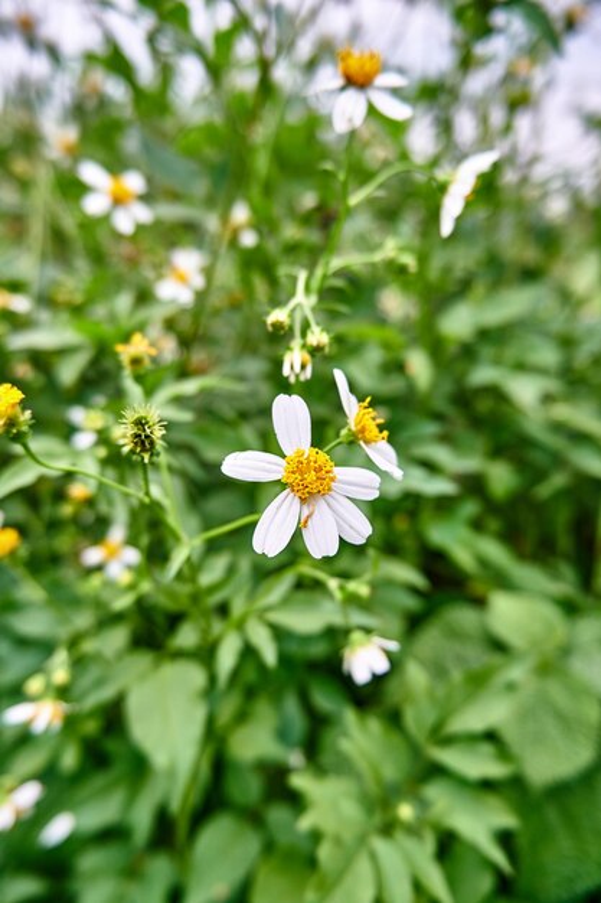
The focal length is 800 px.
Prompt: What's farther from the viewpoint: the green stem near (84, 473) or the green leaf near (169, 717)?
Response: That's the green leaf.

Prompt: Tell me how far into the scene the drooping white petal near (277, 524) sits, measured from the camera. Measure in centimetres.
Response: Maybe 15.1 cm.

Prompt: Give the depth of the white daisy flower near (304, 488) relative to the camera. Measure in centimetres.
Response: 15.4 cm.

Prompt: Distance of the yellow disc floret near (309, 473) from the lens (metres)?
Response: 0.153 m.

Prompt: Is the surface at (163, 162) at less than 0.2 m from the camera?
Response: no

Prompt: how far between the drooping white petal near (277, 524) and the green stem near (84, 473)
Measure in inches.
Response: That's roughly 1.6 in.

